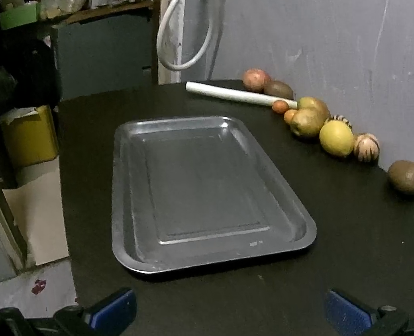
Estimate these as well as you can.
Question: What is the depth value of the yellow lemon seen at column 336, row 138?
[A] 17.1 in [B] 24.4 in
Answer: A

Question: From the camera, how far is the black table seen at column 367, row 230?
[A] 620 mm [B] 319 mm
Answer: B

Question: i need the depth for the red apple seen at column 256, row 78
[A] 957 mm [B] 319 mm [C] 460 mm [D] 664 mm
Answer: D

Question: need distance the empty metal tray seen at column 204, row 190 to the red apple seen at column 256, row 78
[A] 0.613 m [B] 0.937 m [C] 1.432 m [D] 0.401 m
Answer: D

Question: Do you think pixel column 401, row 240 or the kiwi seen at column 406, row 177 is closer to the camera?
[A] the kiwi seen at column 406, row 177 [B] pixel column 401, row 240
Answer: B

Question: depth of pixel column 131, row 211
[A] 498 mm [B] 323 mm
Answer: B

